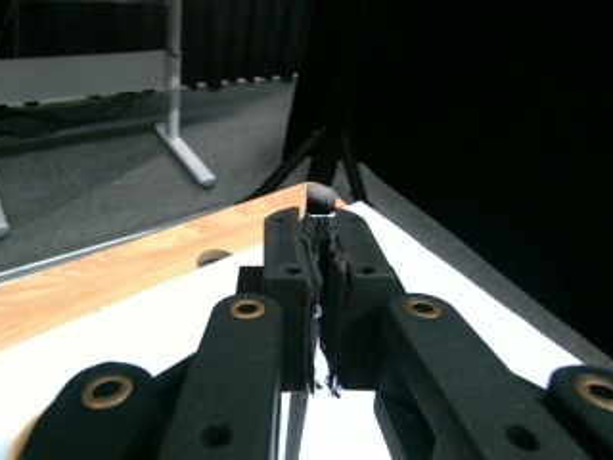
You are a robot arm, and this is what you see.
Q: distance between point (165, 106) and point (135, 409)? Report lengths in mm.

2224

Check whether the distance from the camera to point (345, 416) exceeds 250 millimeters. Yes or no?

yes

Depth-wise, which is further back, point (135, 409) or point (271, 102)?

point (271, 102)

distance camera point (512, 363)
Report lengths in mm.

462

